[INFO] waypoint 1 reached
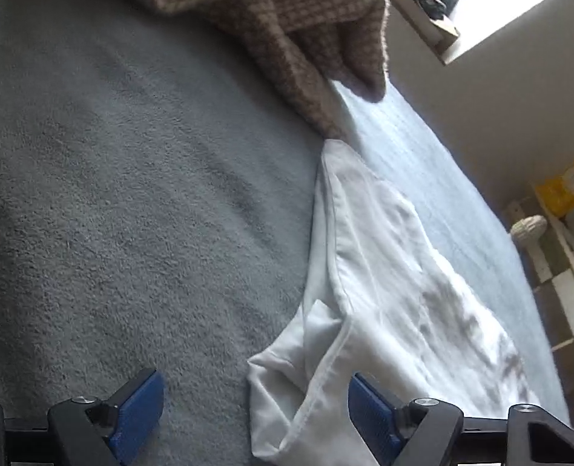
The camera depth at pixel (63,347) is 13.4 centimeters.
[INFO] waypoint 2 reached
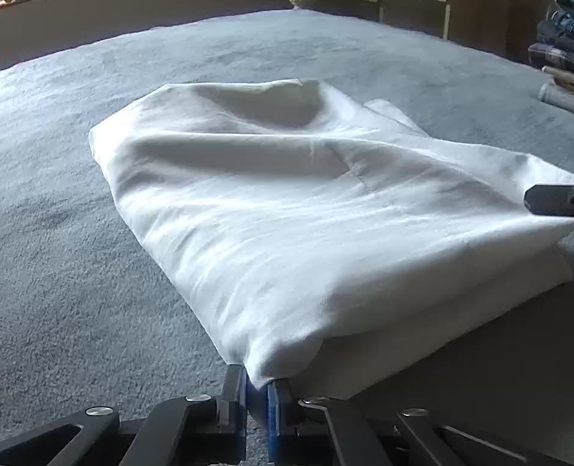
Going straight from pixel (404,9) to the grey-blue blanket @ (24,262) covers 150.7 centimeters.
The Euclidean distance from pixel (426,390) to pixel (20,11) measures 163.9 centimeters.
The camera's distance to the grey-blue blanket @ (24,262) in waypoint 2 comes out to 23.6 centimeters.
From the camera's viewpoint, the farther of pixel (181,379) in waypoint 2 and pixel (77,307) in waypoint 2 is pixel (77,307) in waypoint 2.
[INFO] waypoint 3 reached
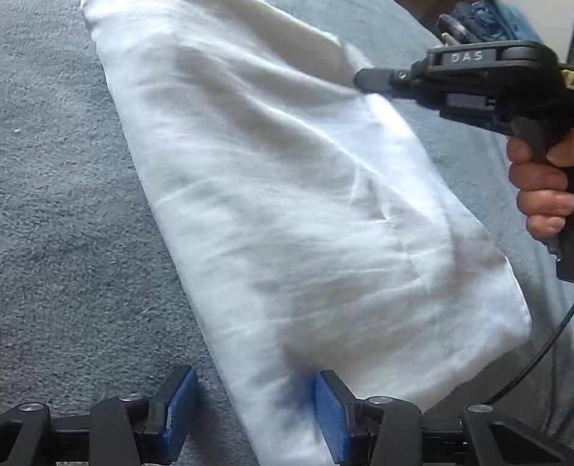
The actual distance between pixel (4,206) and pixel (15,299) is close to 3.9 centimeters.
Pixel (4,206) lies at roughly 14.2 centimeters from the camera.
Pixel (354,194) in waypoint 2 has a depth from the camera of 20.8 centimeters.
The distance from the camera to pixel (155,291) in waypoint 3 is 15.9 centimeters.
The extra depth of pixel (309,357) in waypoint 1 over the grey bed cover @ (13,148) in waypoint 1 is 5.0 centimeters.
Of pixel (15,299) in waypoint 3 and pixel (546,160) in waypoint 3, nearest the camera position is pixel (15,299) in waypoint 3.
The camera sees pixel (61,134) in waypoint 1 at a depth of 18.5 centimeters.
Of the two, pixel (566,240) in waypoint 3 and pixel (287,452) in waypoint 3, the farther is pixel (566,240) in waypoint 3.
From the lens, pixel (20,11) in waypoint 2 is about 120.7 centimeters away.
